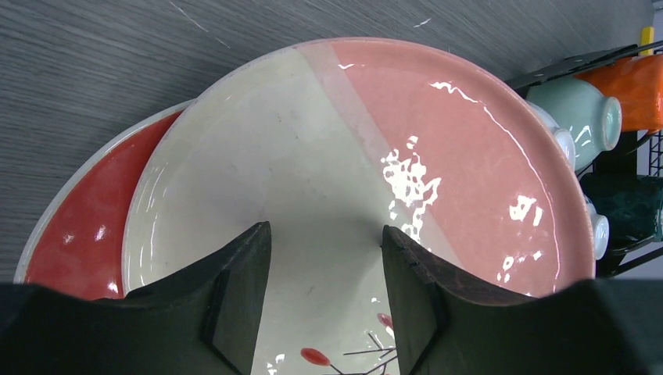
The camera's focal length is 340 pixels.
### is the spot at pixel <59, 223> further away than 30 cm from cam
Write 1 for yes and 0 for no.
0

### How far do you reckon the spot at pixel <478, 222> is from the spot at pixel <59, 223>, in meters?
Looks like 0.182 m.

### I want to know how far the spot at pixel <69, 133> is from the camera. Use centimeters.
Roughly 15.8 cm.

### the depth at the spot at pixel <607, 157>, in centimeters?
That's 48.0 cm.

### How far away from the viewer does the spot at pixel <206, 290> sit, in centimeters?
7.4 cm.

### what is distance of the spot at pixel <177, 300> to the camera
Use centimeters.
About 6.3 cm from the camera.

